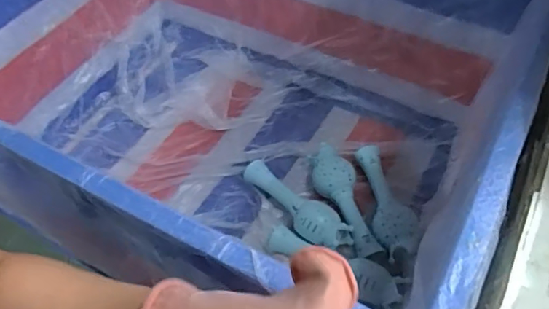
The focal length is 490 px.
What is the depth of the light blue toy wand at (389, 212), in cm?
86.4
